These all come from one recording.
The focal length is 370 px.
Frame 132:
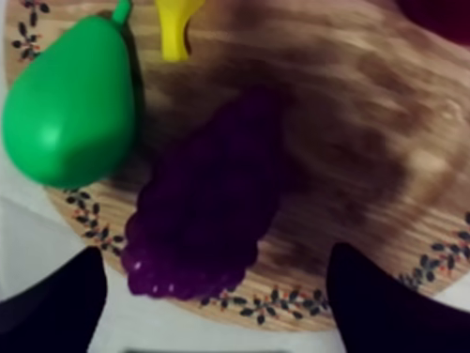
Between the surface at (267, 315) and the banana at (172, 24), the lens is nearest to the banana at (172, 24).
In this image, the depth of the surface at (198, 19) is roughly 16.0 centimeters.
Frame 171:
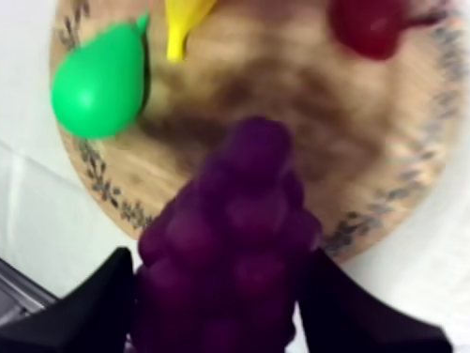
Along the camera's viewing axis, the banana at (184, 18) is 21.6 centimeters out.
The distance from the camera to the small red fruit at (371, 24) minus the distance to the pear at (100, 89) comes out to -3.8 centimeters.
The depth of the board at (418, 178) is 22.6 centimeters.
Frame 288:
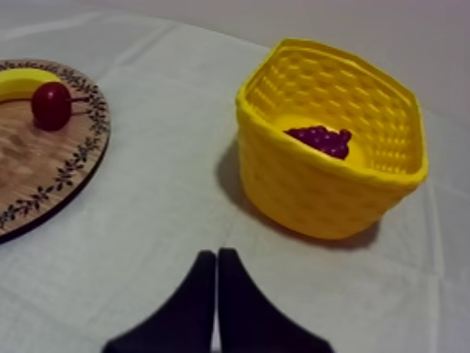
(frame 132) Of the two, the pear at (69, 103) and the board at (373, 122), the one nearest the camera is the pear.
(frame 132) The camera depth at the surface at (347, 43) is 15.0 centimeters.
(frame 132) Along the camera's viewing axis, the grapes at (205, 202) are 14.5 centimeters out.
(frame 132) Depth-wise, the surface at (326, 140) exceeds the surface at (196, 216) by 2.3 centimeters.
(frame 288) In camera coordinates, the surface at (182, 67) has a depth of 50.6 centimeters.
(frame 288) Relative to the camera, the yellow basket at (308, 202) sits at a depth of 29.6 centimeters.
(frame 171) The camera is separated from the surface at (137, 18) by 24.0 centimeters.
